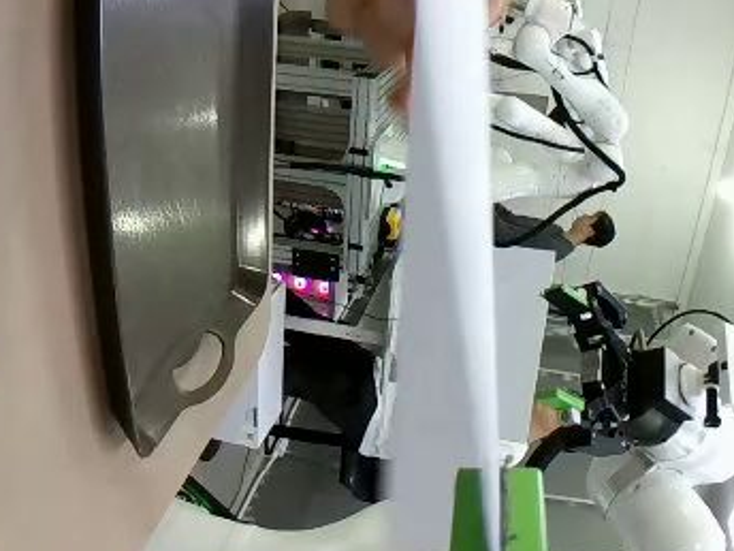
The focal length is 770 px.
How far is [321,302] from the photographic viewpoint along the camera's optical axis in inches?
110.64

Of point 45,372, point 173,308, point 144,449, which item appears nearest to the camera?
point 45,372

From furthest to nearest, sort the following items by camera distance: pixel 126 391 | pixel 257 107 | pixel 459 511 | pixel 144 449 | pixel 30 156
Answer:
pixel 257 107
pixel 144 449
pixel 126 391
pixel 30 156
pixel 459 511

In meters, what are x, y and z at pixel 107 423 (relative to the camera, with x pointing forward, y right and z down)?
(0.559, -0.199, 0.112)

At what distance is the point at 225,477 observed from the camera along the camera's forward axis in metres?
3.200

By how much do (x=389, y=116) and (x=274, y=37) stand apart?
62.15 inches

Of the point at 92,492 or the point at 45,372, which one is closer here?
the point at 45,372

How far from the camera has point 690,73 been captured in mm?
4947

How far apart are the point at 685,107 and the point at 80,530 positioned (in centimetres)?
534.2

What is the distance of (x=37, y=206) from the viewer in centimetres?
43.2

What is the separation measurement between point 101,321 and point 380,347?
2.073 m

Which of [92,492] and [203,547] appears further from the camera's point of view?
[203,547]

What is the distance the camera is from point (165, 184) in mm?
591

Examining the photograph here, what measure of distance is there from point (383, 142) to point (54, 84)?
181.6cm

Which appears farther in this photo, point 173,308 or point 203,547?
point 203,547

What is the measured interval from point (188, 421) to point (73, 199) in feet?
1.034

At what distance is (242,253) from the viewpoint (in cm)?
77.6

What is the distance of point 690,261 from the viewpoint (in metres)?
5.555

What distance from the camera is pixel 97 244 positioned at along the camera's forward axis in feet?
1.590

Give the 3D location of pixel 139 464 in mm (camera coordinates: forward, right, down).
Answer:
(625, -196, 159)

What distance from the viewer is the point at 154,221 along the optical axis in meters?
0.581

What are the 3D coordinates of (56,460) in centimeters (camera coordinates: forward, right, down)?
(49.0, -21.5, 12.5)

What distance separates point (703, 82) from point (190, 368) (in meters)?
5.158
